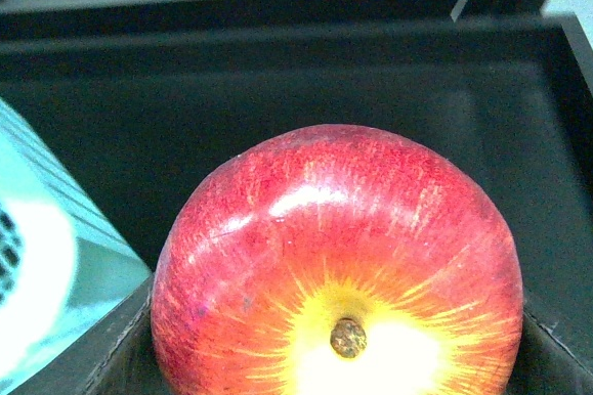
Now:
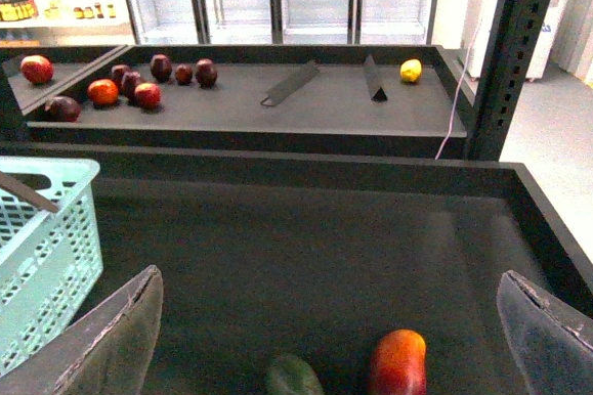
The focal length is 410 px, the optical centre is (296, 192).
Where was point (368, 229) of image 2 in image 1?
hidden
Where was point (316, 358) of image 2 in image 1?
hidden
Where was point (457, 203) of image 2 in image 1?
[481, 76]
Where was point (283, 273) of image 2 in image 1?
hidden
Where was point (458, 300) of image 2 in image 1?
hidden
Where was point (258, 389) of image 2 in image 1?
hidden
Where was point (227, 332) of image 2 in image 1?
hidden
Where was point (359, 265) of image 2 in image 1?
hidden
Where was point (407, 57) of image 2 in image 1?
out of view
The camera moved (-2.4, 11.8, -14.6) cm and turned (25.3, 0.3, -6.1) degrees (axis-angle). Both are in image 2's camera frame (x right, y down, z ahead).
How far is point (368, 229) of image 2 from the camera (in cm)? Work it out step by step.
In image 1: hidden, so can't triangulate
Estimated depth ≈ 73.5 cm
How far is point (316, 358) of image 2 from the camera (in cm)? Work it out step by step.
In image 1: hidden, so can't triangulate
Estimated depth ≈ 51.2 cm
